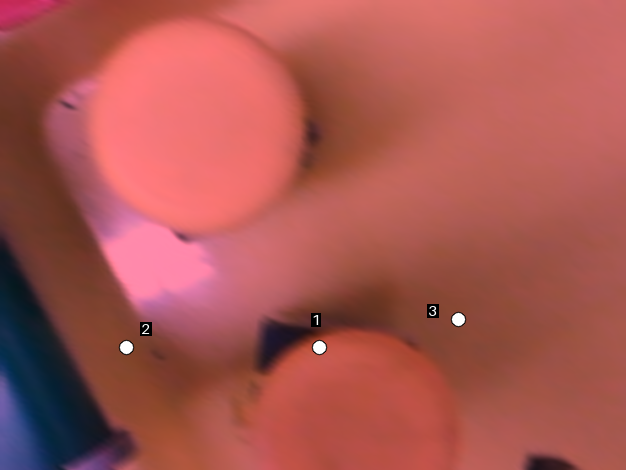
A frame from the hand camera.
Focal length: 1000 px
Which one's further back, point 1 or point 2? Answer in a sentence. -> Point 2 sits farther back.
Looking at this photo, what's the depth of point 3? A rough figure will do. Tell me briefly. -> 26 cm.
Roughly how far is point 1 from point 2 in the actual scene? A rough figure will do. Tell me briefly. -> About 8 cm apart.
